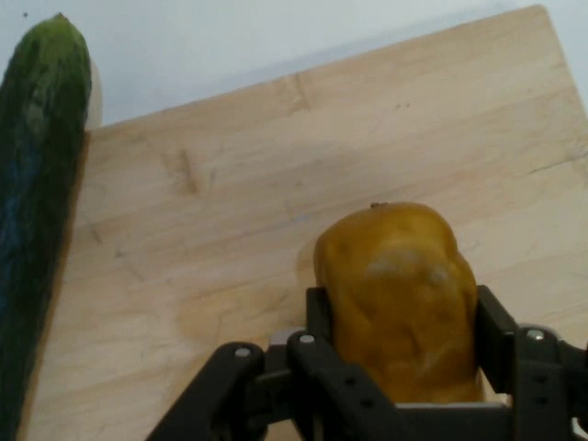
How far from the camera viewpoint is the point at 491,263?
9.06 inches

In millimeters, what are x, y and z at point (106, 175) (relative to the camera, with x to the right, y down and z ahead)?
(-85, -20, 253)

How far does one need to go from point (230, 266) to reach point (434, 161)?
0.099 metres

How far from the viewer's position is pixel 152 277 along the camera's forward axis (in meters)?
0.243

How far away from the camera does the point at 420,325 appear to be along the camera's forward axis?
157 millimetres

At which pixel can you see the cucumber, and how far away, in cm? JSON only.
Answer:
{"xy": [38, 201], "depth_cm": 23.2}

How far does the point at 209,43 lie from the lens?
292mm

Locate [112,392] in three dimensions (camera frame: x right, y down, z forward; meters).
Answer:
(-0.077, 0.073, 0.237)

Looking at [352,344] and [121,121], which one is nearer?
[352,344]

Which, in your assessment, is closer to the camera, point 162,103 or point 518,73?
point 518,73

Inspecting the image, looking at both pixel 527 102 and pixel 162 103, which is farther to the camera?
pixel 162 103

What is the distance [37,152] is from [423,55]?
0.174 metres

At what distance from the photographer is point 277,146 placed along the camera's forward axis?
0.813 ft

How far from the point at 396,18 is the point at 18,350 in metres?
0.235

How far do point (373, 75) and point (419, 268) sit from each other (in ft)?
0.413

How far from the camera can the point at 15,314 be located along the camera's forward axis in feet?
0.745

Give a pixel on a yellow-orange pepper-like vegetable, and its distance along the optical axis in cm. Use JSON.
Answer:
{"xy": [400, 293], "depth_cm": 15.8}

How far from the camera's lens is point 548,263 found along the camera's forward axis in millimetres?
228

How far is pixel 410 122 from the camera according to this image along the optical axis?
0.800 ft
